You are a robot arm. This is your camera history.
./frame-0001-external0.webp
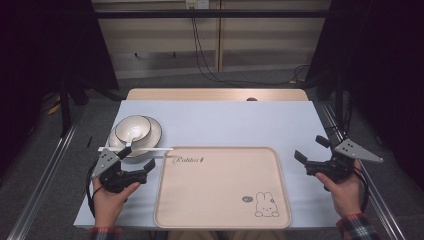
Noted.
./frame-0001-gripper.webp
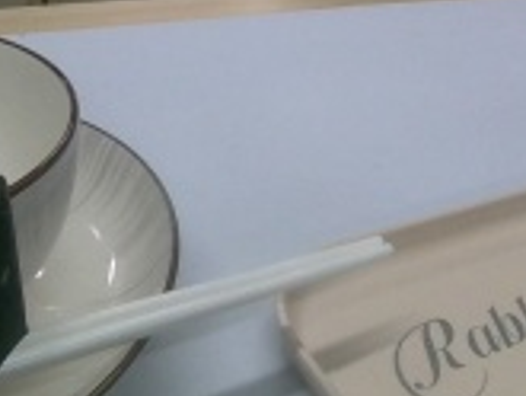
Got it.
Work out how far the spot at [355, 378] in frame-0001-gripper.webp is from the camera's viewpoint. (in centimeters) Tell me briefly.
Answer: About 20.6 cm.
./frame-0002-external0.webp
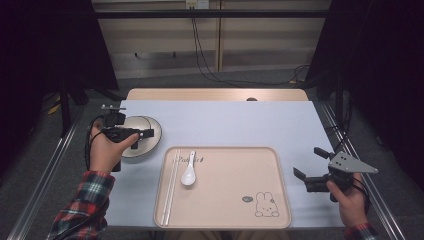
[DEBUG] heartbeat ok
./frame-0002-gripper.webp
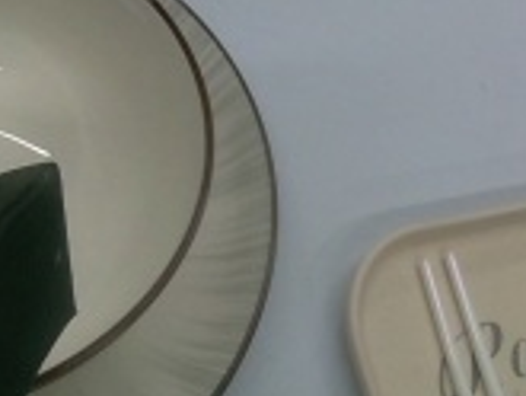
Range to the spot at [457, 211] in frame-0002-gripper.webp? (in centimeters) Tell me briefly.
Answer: Maybe 25.4 cm.
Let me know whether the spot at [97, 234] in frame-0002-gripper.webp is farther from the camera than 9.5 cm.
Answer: yes
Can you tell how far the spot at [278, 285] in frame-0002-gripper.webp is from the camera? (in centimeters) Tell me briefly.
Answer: Around 22.2 cm.
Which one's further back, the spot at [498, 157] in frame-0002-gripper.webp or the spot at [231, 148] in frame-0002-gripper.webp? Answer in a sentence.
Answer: I think the spot at [498, 157] in frame-0002-gripper.webp.
